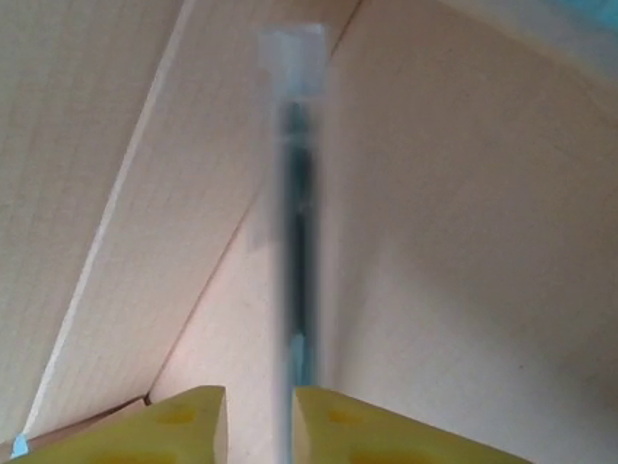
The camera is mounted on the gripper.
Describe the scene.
The view looks down into what appears to be a cardboard box, with two yellow gripper fingers at the bottom edge. A blurry, slim object with a clear or whitish end and a dark middle stands out near the center. A bit of blue shows in the top right corner.
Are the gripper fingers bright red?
No, they're yellow.
If I'm looking through this camera, how far away is the point at (575, 105)? [millimeters]
About 96 mm
closer to camera: the spot near (293, 242) or the point at (41, 43)?
The point at (41, 43)
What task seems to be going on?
A gripper seems to be picking up or moving a slim object inside a cardboard box.
